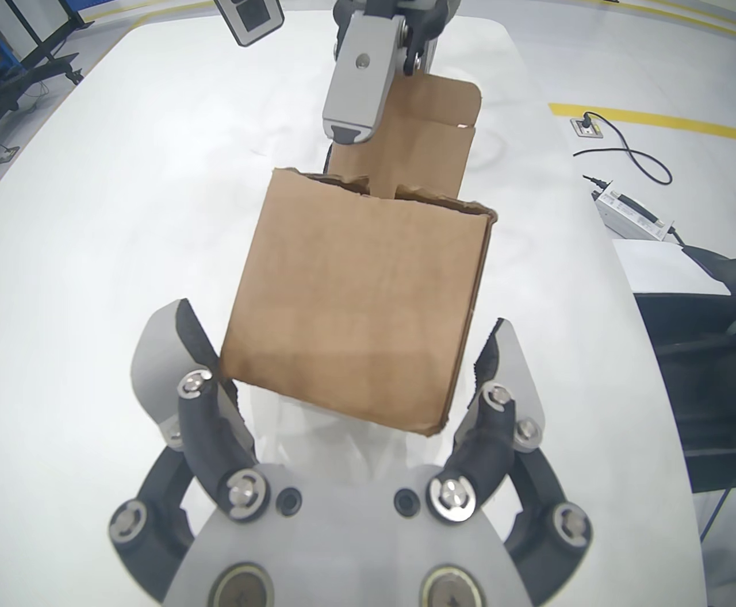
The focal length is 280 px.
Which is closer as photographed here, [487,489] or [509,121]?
[487,489]

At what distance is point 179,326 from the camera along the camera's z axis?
8.6 cm

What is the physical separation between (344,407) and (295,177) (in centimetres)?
8.8

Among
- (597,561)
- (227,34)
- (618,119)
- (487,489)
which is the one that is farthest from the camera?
(618,119)

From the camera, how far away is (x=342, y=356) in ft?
0.320

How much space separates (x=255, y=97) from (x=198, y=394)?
1.137 feet

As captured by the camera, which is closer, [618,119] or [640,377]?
[640,377]

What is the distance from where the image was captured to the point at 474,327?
0.604 feet

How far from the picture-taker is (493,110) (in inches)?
11.21

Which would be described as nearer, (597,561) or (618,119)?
(597,561)

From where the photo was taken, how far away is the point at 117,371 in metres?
0.173

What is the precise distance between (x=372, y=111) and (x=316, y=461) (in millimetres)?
168

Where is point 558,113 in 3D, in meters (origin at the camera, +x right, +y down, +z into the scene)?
(0.955, -0.902, 1.191)

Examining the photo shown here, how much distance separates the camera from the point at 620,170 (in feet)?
3.389

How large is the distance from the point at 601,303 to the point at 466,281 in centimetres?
16.7

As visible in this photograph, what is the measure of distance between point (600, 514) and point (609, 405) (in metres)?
0.063

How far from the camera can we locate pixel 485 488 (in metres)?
0.061

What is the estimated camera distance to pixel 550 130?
0.273 m

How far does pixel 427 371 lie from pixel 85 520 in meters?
0.204

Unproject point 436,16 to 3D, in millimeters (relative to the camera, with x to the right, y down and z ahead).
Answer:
(33, -116, 101)

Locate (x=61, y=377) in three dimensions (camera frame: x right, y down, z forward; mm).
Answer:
(-194, 46, 171)

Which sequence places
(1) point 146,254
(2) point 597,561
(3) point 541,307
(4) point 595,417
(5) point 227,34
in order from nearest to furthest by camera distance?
(2) point 597,561, (4) point 595,417, (3) point 541,307, (1) point 146,254, (5) point 227,34

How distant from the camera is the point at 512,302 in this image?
7.54 inches
